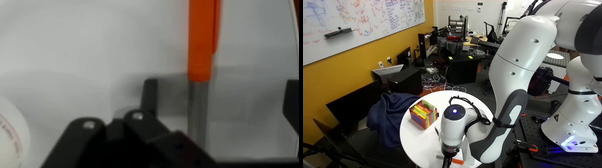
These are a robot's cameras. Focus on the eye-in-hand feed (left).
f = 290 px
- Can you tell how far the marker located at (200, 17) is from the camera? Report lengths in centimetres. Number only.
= 14.2
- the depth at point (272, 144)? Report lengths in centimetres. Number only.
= 19.1
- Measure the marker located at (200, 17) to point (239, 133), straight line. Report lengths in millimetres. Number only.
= 85
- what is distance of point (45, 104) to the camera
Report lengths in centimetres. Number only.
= 17.6
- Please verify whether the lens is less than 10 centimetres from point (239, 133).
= no
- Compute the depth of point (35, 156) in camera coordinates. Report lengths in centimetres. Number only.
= 19.3
